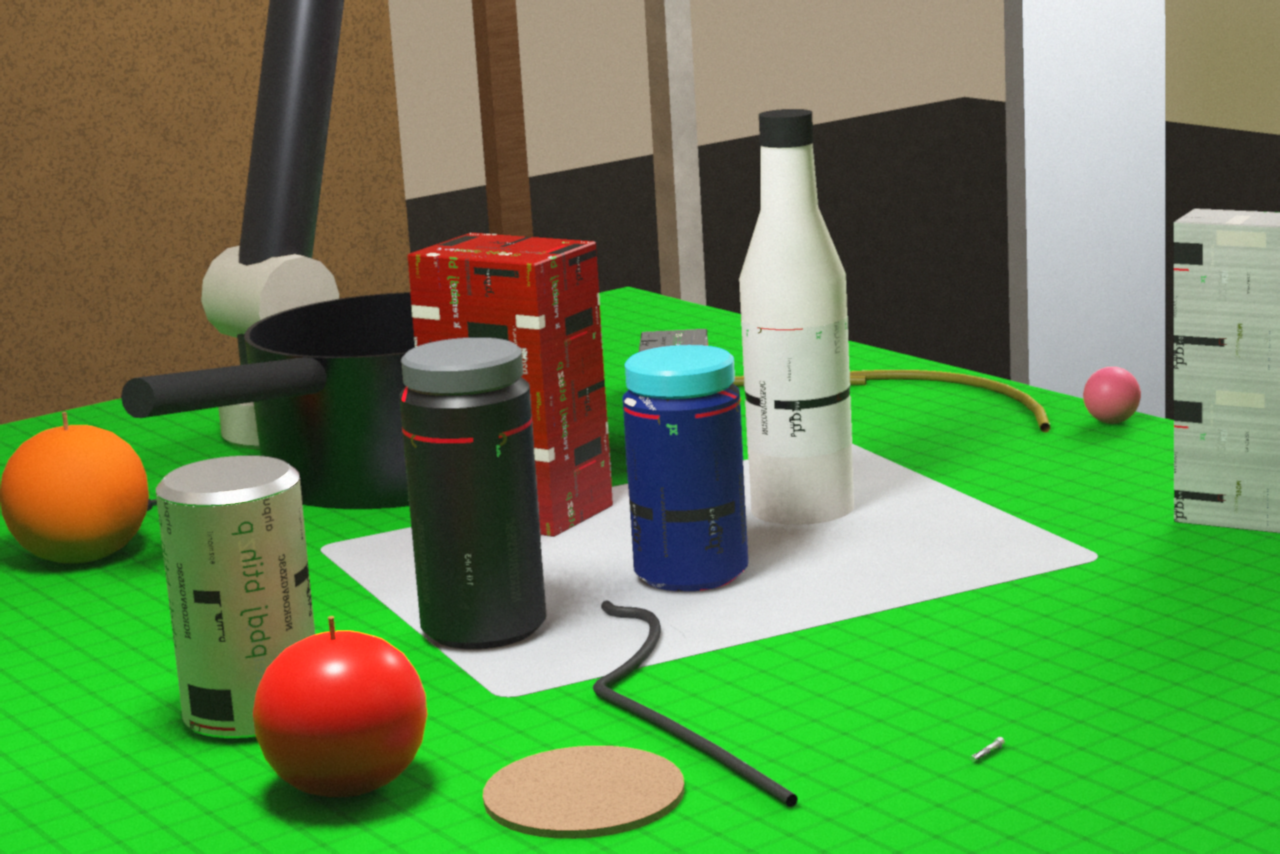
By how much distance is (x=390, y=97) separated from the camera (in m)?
3.188

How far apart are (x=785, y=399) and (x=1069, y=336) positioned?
1.607 m

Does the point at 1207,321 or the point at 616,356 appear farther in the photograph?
the point at 616,356

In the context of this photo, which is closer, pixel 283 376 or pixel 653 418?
pixel 653 418

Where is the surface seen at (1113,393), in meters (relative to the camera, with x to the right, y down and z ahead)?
(0.296, -0.021, 1.548)

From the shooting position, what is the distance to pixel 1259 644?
3.919 ft

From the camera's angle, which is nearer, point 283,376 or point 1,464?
point 283,376

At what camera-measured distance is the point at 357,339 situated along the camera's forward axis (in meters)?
1.622

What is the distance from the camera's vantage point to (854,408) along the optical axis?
1638mm

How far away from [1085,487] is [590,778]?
477mm

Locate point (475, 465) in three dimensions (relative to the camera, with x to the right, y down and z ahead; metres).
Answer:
(-0.081, 0.019, 1.216)

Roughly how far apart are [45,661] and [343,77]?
195.5cm

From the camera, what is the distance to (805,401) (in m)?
1.389

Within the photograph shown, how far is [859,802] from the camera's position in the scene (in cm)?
104.9

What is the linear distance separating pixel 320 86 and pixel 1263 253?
0.628m

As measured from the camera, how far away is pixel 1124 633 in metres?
1.219

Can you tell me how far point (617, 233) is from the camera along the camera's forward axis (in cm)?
591.7
